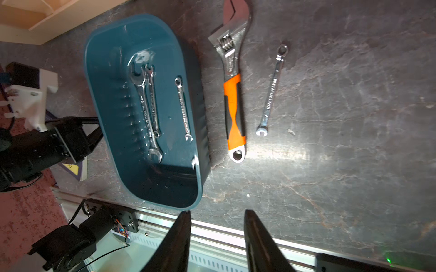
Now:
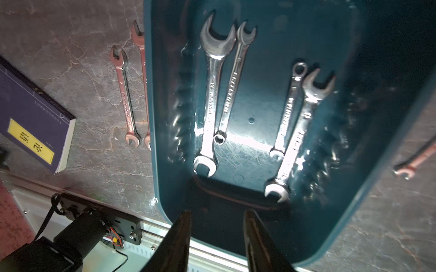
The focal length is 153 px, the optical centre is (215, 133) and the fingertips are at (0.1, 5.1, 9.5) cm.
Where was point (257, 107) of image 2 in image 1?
[169, 108]
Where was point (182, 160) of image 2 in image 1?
[139, 153]
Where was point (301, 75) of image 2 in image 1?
[180, 84]
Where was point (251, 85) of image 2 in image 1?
[161, 97]
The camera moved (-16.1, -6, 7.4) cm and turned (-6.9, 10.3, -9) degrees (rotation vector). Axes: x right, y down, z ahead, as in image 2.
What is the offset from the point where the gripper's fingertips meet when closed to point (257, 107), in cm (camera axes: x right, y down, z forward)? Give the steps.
In image 1: (169, 108)
Lens distortion: small
Without the rotation = (169, 108) rotated by (6.9, -10.3, 9) degrees = (142, 76)
Shift in x = 142 - 257 = -115 px
Pixels from centre = 142 - 215 = -73 px
Depth = (focal length * move right - pixels from centre * move ahead) / shift = (153 * (-16.1) - (-73) * 7.4) / (-115) = (-2463.3 - (-540.2)) / (-115) = -1923.1 / (-115) = 16.7 cm
Right of the camera = (x - centre x) * depth / focal length = (257 - 215) * 16.7 / 153 = 4.6 cm
Down from the camera = (y - centre y) * depth / focal length = (107 - 133) * 16.7 / 153 = -2.8 cm
Offset = (right, down, depth) - fingertips = (4.6, -2.8, 16.7) - (0.1, 5.1, 9.5) = (4.5, -7.9, 7.2) cm
Is that point where the fingertips would close? no
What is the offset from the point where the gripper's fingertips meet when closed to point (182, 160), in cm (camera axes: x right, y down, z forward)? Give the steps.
In image 1: (139, 153)
Lens distortion: small
Without the rotation = (139, 153) rotated by (6.9, -10.3, 9) degrees = (100, 120)
Shift in x = 100 - 182 = -82 px
Pixels from centre = 100 - 215 = -115 px
Depth = (focal length * move right - pixels from centre * move ahead) / shift = (153 * (-16.1) - (-115) * 7.4) / (-82) = (-2463.3 - (-851)) / (-82) = -1612.3 / (-82) = 19.7 cm
Right of the camera: about -4.2 cm
Down from the camera: about 3.2 cm
Offset = (right, down, depth) - fingertips = (-4.2, 3.2, 19.7) - (0.1, 5.1, 9.5) = (-4.3, -1.9, 10.2) cm
Is that point where the fingertips would close? no
